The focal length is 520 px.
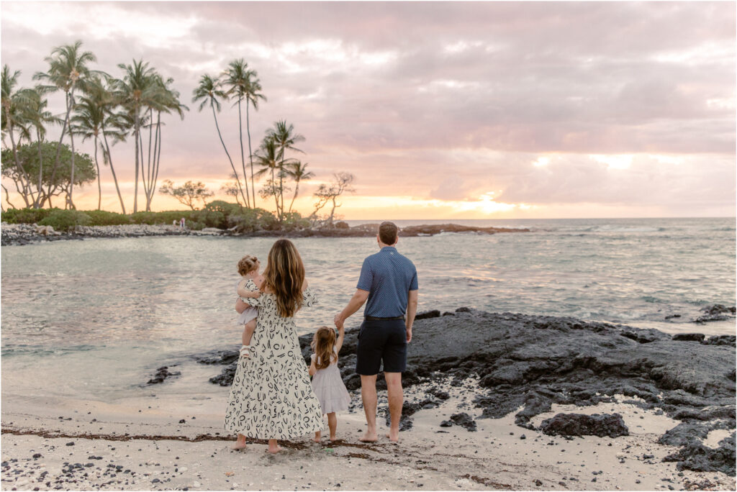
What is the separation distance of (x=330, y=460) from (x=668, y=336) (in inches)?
298

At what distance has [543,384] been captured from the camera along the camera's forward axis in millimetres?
6277

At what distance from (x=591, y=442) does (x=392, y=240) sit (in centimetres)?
264

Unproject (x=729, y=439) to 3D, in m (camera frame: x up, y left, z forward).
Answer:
(-1.74, -3.23, 4.61)

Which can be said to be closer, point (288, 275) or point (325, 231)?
point (288, 275)

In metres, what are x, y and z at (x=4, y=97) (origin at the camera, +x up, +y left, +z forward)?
(12.35, 30.22, 42.78)

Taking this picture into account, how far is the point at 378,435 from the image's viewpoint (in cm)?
517

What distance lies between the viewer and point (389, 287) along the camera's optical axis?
4492mm

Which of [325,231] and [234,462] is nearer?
[234,462]

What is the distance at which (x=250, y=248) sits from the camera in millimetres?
38250

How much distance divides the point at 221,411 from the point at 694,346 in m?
6.61

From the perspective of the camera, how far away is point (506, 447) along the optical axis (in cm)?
479

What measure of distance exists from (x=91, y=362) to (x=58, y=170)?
55313 millimetres

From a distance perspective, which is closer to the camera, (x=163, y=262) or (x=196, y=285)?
(x=196, y=285)

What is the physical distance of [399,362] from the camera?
183 inches

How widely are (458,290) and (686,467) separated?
41.5 feet

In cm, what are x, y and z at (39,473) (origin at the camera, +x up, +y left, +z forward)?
(-163, 235, 369)

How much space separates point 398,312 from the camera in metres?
4.54

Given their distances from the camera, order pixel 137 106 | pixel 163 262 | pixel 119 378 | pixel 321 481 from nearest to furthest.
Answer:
pixel 321 481, pixel 119 378, pixel 163 262, pixel 137 106

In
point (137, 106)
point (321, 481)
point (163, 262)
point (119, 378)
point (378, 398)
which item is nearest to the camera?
point (321, 481)

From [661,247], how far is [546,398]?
3776 centimetres

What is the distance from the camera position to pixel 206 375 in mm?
7801

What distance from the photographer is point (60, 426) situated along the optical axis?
5.39 metres
